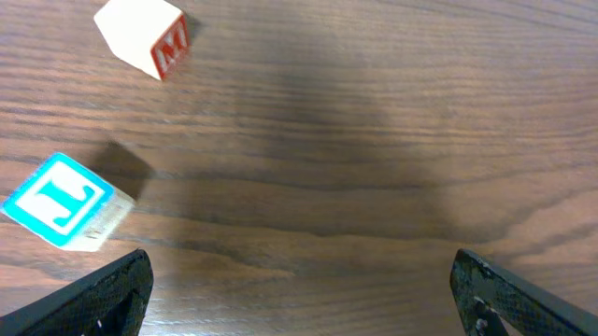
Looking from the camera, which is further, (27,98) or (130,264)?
(27,98)

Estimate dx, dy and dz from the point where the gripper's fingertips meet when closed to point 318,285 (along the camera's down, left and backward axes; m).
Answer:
(0.028, -0.012, -0.066)

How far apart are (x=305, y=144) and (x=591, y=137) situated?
230 millimetres

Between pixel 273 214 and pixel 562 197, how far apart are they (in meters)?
0.204

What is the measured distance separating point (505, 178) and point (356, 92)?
0.386 feet

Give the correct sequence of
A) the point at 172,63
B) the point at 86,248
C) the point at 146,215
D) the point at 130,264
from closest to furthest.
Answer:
the point at 130,264 → the point at 86,248 → the point at 146,215 → the point at 172,63

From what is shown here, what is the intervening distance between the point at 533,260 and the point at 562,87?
0.490 feet

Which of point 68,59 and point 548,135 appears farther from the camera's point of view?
point 548,135

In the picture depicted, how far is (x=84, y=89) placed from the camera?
168mm

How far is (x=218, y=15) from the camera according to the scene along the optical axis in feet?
0.653

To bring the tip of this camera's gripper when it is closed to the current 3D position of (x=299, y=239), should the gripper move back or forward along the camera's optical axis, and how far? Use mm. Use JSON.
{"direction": "forward", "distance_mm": 71}

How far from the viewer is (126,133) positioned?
16.5 cm

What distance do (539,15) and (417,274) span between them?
0.855 feet

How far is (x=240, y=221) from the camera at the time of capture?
0.163m

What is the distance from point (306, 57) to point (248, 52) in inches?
1.54

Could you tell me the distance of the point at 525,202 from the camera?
0.666 ft

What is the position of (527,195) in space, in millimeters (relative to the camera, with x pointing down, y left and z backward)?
(20, -158, -205)

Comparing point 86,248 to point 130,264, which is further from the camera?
point 86,248

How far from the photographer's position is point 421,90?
21.4cm

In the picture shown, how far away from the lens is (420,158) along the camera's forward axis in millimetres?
197

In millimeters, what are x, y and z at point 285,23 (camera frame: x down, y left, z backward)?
(-98, 7, -208)

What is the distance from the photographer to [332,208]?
175 millimetres

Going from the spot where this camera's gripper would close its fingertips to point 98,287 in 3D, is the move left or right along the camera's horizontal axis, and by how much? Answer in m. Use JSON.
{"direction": "left", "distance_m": 0.047}

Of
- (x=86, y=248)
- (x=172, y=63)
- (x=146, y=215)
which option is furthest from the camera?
(x=172, y=63)

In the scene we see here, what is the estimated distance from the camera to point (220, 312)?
0.148 m

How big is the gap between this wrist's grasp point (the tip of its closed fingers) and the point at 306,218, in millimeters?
76

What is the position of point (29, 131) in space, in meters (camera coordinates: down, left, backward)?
(-0.018, 0.138, -0.156)
